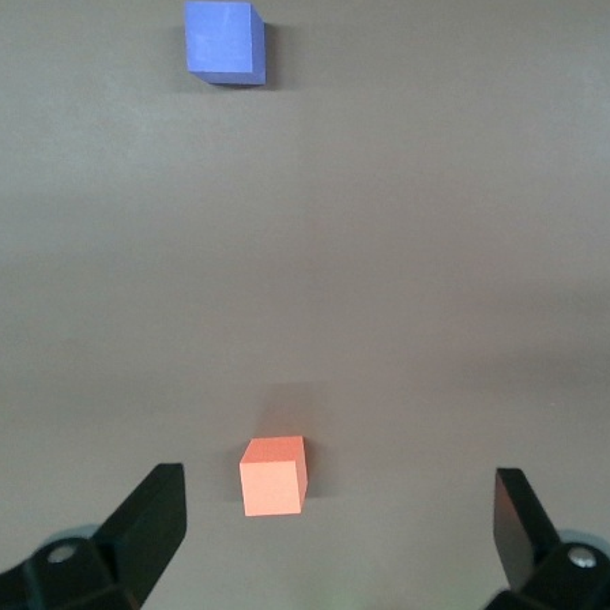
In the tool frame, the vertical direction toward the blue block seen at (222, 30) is up.
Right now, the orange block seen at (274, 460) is 43.1 cm from the gripper tips.
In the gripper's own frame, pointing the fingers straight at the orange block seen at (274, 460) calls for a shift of 9.8 cm left and 17.4 cm down.
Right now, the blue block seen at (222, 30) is 44.4 cm from the gripper tips.
